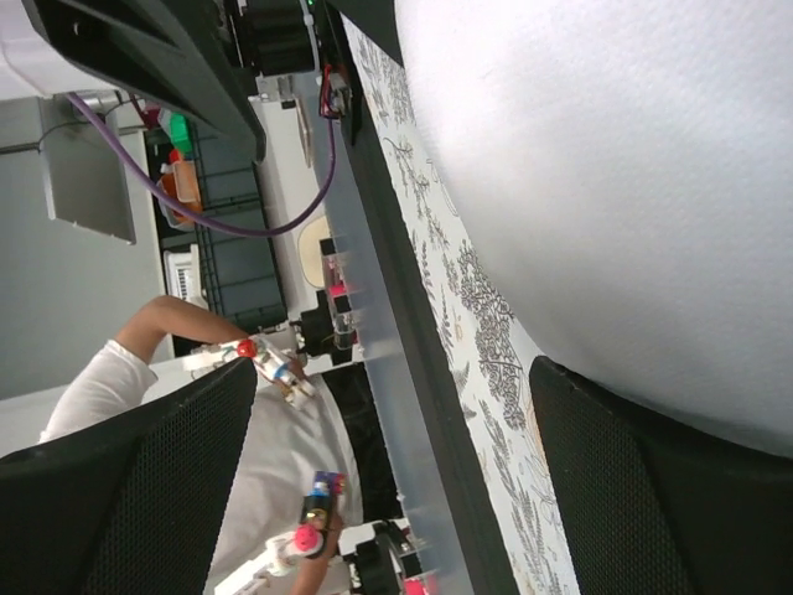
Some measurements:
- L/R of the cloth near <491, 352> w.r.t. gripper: right
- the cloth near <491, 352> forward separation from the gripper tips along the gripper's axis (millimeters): 37
